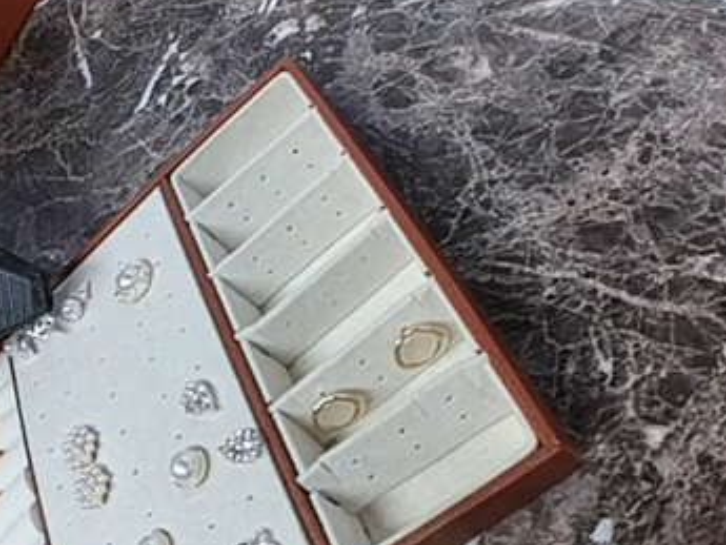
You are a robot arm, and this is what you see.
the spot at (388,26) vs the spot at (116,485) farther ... the spot at (388,26)
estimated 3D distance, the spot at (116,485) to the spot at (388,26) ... 178mm
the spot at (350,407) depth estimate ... 179mm
